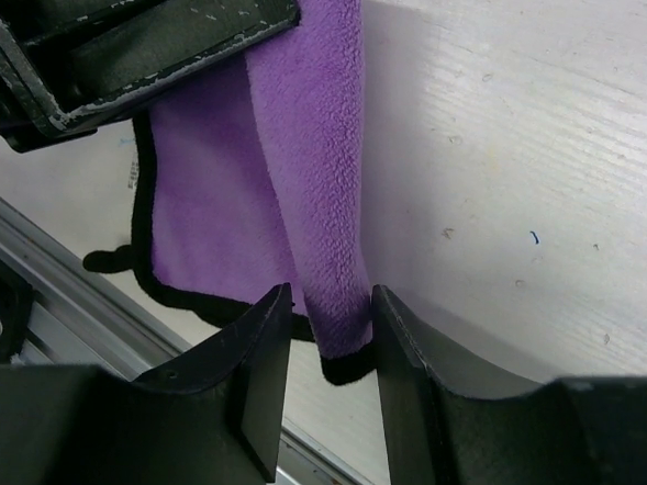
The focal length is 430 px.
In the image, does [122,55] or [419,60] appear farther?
[419,60]

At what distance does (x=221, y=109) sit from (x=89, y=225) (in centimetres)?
14.2

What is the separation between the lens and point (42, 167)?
285 millimetres

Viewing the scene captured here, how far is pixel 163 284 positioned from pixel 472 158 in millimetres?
158

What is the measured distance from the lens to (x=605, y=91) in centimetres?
14.1

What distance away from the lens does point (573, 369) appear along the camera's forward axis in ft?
0.496

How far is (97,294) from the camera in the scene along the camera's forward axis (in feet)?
0.879

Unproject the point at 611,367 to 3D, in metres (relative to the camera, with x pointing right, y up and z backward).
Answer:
(0.100, -0.043, -0.146)

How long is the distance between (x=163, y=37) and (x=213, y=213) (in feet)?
0.258

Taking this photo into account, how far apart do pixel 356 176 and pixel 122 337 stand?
19.1 cm

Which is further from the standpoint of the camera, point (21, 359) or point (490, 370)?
point (21, 359)

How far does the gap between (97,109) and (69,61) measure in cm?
1.9

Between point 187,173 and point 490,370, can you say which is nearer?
point 490,370

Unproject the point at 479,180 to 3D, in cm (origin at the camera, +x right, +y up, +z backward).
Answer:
(5.9, 2.3, -16.2)

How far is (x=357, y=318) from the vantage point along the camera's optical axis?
14.6 cm

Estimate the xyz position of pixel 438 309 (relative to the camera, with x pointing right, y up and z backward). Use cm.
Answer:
(4.6, -2.7, -17.2)

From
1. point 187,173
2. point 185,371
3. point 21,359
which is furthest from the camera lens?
point 21,359

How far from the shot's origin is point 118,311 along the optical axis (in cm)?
26.0

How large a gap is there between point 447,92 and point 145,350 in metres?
0.210

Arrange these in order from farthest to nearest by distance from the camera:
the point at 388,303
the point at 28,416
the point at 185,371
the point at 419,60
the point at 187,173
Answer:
the point at 187,173
the point at 419,60
the point at 388,303
the point at 185,371
the point at 28,416

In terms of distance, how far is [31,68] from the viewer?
122 mm

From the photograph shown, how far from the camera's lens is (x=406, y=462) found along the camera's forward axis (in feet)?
0.254

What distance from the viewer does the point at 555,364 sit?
0.505 feet
